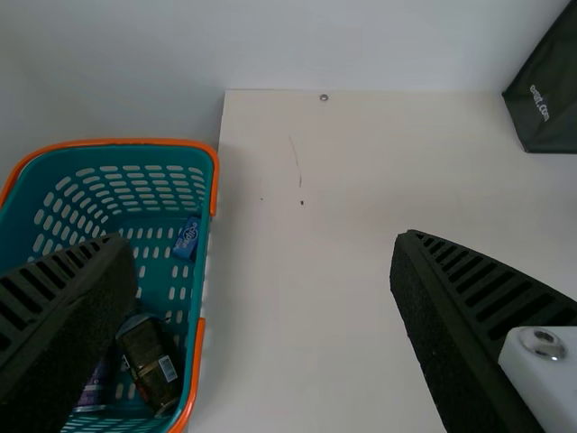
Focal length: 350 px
<question>Give me the range from the camera to the dark pack at (151, 366). Answer "N/A" if you can't see it.</question>
<answer>Its depth is about 46.8 cm.</answer>
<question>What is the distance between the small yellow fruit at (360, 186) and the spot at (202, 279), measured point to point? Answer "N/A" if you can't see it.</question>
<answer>N/A</answer>
